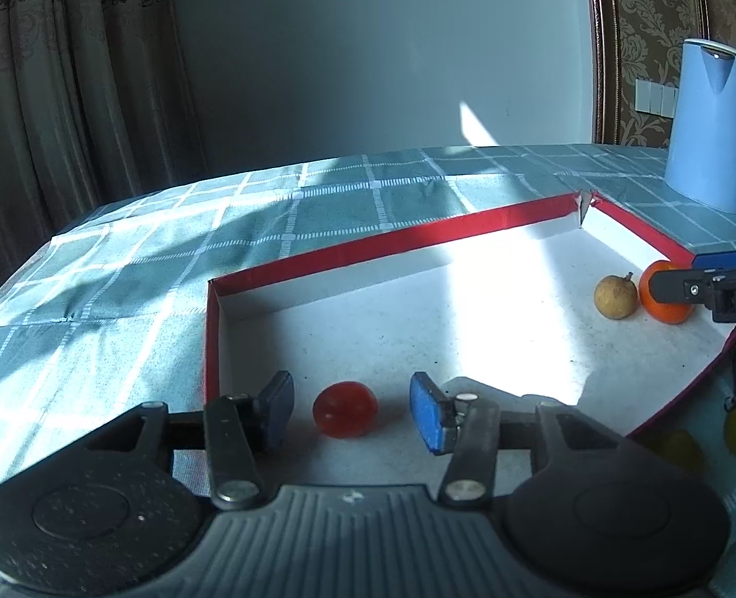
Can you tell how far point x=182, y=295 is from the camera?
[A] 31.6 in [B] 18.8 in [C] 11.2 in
[C]
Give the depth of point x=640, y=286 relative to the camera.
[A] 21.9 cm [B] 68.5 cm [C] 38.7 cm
[A]
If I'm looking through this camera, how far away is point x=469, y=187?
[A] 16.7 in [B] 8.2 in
[A]
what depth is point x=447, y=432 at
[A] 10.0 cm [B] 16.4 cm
[A]
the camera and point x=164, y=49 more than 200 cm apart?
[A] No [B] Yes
[A]
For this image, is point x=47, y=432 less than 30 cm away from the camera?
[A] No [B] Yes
[B]
